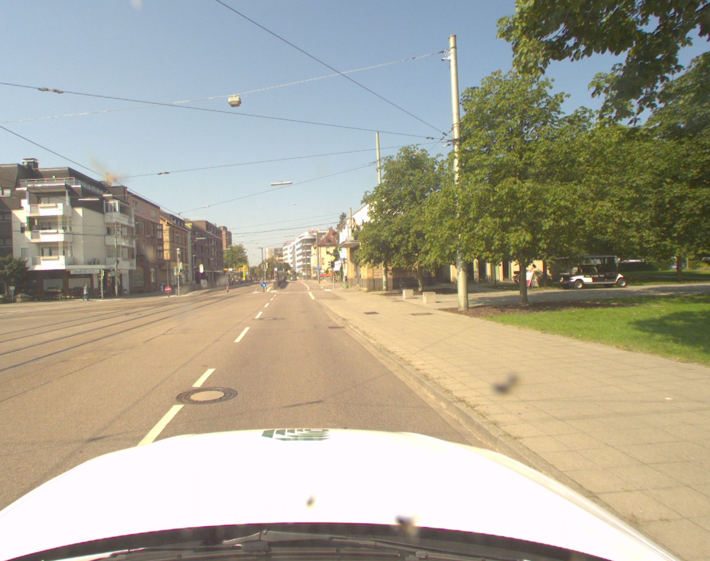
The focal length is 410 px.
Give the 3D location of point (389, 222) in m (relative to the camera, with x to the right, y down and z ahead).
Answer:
(1.95, -3.62, 26.32)

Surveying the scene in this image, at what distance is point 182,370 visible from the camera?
21.9ft

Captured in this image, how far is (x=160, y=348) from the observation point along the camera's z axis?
9129 millimetres

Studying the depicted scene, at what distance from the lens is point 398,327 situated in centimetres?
1151

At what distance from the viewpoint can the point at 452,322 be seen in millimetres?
12392

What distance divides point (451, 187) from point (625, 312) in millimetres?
5905

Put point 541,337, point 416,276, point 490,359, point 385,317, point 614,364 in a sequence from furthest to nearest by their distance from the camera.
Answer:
1. point 416,276
2. point 385,317
3. point 541,337
4. point 490,359
5. point 614,364

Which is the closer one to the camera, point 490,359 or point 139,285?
point 490,359

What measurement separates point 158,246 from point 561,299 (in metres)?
62.6

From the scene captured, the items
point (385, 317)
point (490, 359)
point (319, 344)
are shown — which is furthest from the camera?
point (385, 317)

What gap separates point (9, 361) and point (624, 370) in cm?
1132

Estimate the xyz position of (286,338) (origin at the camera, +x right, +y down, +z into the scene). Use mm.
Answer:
(-1821, 1482, 10355)

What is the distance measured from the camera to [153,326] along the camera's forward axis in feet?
46.2

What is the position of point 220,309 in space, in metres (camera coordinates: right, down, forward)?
(-7.26, 1.54, 20.99)

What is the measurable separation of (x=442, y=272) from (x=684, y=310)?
25.6m

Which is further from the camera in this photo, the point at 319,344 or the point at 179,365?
the point at 319,344

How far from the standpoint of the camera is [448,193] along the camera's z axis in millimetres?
15114

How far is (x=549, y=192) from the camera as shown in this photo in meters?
12.8

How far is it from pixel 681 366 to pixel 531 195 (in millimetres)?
7747

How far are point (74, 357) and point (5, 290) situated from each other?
146 ft

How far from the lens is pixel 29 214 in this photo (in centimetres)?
3788

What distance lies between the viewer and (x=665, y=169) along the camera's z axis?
660 inches

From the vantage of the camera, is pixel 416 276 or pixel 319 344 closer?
pixel 319 344
